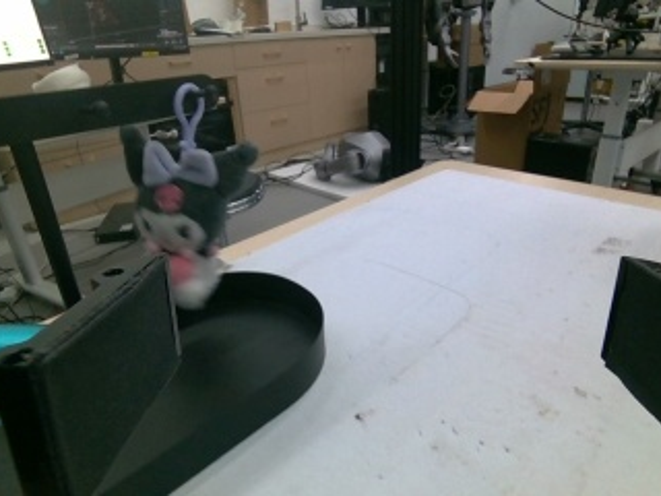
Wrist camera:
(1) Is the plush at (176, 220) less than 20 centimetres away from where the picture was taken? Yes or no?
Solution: No.
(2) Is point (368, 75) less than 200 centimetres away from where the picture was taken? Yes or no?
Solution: No.
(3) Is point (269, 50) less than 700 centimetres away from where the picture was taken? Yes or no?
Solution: Yes.
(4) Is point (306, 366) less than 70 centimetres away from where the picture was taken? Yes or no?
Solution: Yes.
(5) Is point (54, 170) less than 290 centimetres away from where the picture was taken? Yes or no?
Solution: Yes.
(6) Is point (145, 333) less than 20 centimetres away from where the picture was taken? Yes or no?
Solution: Yes.
